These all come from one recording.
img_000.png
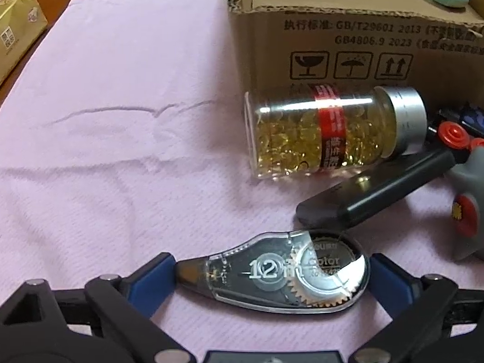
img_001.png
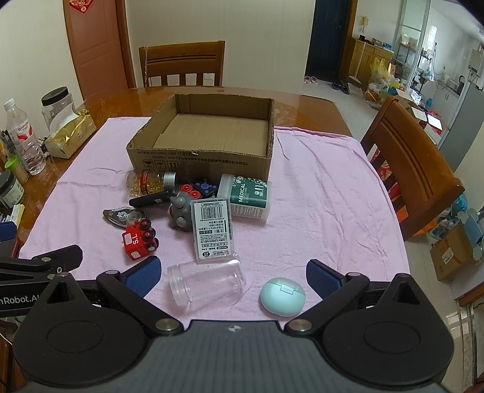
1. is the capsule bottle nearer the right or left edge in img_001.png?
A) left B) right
A)
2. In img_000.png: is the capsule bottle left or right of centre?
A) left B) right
B)
